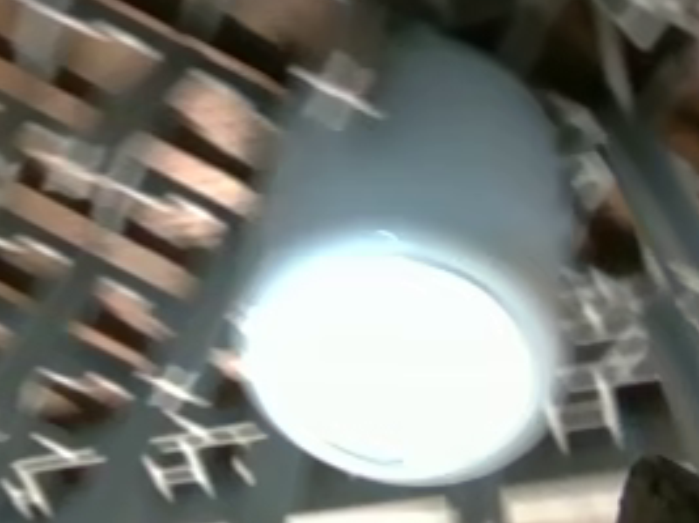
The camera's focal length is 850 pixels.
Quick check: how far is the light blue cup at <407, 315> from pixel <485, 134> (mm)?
48 millimetres.
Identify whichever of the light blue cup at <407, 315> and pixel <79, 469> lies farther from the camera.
Pixel <79, 469>.
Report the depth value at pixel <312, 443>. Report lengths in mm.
163 millimetres.
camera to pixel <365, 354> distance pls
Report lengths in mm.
153 millimetres.
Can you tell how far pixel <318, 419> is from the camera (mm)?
160 millimetres.
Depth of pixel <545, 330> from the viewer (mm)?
150 millimetres.
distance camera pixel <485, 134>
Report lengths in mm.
177 millimetres.
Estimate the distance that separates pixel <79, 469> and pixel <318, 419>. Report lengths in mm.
191 millimetres.
